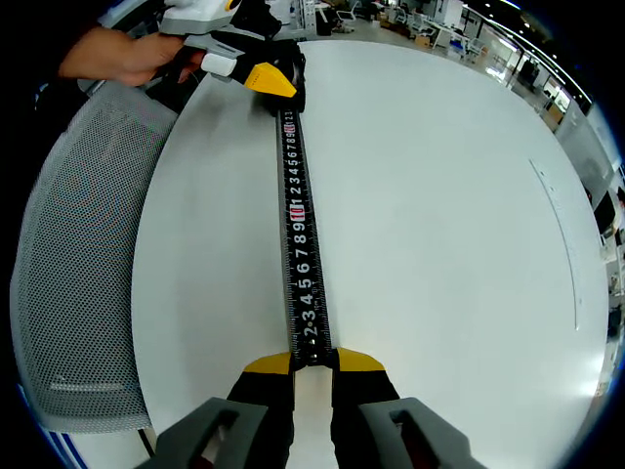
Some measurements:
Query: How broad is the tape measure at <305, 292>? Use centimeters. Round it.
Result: 2 cm.
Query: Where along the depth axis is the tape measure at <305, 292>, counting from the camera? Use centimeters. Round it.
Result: 12 cm.
